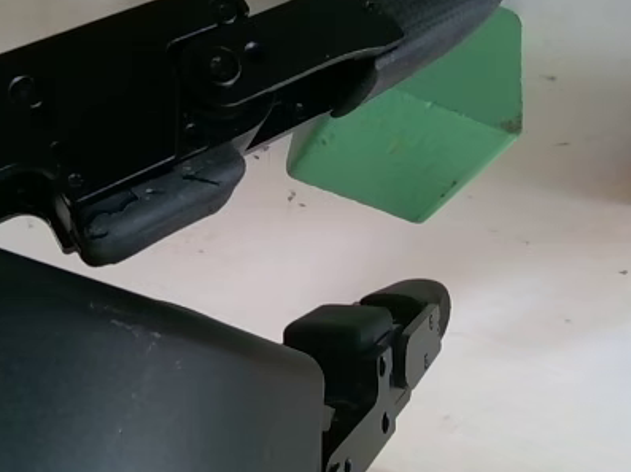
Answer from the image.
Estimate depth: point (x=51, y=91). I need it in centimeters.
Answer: Estimated at 7.8 centimeters.
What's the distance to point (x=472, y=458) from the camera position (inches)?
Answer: I'd estimate 23.7 inches.
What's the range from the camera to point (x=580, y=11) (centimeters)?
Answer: Somewhere near 17.8 centimeters.
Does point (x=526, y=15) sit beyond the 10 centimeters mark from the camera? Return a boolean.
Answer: True
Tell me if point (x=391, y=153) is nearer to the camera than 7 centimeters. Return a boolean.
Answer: False
